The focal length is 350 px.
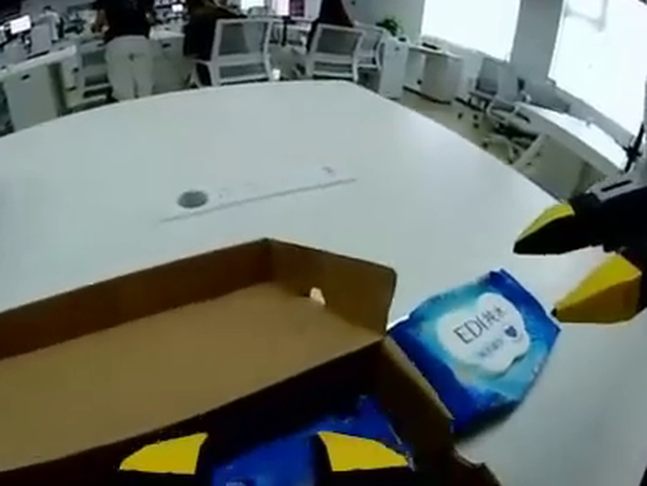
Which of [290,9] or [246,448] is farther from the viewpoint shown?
[290,9]

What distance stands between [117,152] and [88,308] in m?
0.40

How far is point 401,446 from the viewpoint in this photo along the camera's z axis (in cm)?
17.8

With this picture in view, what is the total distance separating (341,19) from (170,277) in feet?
10.59

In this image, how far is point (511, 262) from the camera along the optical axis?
1.415 feet

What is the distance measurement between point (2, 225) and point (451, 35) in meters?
5.74

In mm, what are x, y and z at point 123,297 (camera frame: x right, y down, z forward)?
(-158, 41, 246)

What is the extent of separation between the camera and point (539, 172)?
2426 millimetres

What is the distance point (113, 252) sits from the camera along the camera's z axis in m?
0.33

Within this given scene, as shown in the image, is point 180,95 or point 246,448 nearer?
point 246,448

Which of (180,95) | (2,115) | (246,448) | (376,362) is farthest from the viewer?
(2,115)

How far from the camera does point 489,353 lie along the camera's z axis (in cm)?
26.1

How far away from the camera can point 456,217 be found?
49.3 centimetres

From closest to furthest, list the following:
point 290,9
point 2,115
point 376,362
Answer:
point 376,362
point 2,115
point 290,9

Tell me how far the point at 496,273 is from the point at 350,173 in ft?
0.92

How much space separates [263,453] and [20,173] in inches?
25.05

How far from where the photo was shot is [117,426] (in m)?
0.13

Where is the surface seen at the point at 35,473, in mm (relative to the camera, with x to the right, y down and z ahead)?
(-129, 105, 94)

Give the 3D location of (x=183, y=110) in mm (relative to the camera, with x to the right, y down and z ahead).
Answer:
(-301, -306, 711)

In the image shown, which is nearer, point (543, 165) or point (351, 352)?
point (351, 352)

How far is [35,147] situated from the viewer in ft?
1.77

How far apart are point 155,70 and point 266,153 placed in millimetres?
2491

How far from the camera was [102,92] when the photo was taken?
2.28 meters
